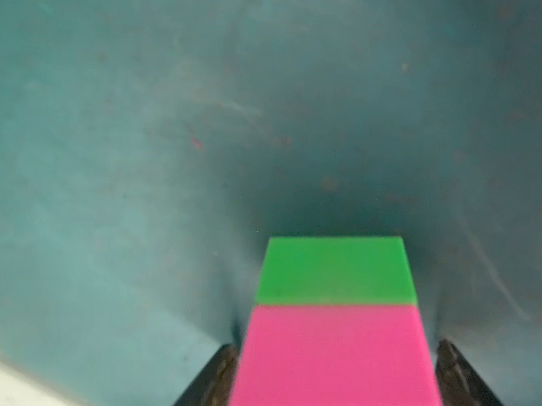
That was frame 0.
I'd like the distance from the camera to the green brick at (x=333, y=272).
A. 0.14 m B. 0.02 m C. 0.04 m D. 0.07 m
D.
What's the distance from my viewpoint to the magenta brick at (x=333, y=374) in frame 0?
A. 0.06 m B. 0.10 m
A.
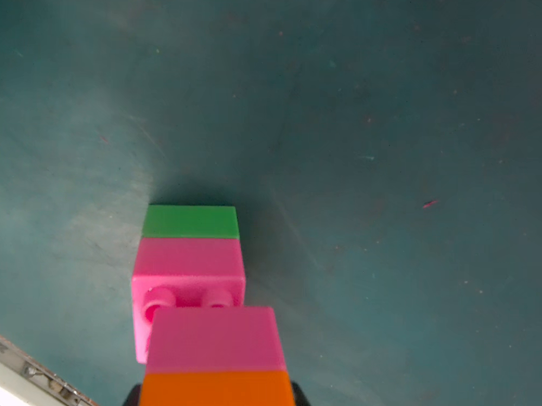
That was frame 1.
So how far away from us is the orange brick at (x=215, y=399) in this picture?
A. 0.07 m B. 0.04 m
A.
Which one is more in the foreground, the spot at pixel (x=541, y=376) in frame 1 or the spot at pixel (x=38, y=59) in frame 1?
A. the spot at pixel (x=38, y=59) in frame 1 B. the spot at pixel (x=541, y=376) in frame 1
A.
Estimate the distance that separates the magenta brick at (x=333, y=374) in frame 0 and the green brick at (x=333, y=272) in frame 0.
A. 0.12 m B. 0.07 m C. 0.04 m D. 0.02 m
D.
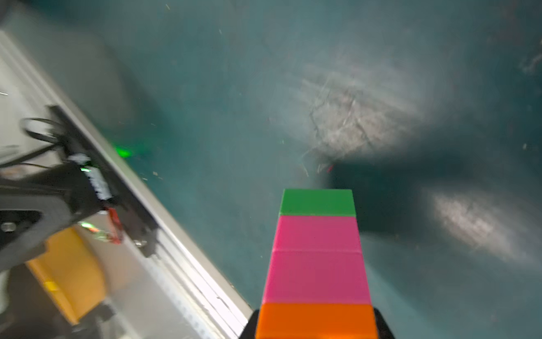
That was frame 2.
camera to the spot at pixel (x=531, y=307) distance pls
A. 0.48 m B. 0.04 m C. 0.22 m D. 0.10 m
D.
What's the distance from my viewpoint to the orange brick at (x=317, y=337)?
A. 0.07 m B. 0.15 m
A.
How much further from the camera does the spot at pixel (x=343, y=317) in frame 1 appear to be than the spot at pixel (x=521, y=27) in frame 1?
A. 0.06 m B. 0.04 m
B.
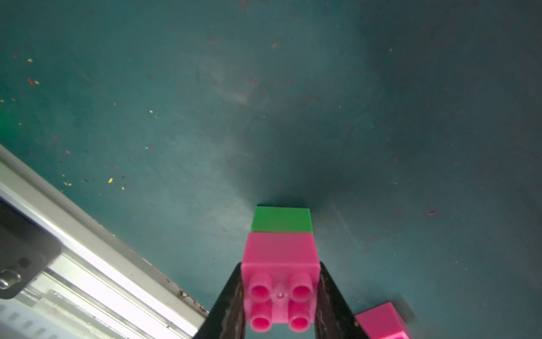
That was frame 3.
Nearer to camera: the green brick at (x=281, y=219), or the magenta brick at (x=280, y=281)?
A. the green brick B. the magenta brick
B.
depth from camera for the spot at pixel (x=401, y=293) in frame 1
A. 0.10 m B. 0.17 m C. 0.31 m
B.
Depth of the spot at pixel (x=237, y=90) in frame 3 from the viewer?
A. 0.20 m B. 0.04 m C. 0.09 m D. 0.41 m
C.
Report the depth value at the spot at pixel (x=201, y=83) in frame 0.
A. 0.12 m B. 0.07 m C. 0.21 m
B.
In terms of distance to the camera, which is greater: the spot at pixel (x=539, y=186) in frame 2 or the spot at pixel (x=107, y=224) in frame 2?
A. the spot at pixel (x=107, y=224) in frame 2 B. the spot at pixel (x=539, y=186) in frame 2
A.
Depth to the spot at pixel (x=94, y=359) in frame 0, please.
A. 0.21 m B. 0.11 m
B.
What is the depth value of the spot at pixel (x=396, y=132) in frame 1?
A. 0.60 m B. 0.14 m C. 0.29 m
B.
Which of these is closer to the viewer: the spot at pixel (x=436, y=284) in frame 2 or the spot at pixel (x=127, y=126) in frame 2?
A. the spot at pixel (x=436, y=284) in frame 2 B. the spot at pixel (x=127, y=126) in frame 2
A.
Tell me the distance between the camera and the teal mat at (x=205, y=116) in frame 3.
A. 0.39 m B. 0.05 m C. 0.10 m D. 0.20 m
C.
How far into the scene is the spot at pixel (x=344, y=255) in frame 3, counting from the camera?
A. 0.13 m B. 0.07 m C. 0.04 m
A.
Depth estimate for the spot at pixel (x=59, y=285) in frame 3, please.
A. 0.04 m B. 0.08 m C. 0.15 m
C.
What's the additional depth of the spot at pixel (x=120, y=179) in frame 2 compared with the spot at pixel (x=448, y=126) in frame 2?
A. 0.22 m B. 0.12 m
A.
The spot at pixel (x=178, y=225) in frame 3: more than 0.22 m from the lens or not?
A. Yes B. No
B.
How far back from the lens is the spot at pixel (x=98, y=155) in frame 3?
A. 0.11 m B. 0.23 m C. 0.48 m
A.
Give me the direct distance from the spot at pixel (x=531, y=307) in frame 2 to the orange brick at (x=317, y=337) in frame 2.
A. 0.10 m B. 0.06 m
A.
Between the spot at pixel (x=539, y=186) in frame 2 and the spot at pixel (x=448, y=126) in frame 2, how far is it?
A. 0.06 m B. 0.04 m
B.
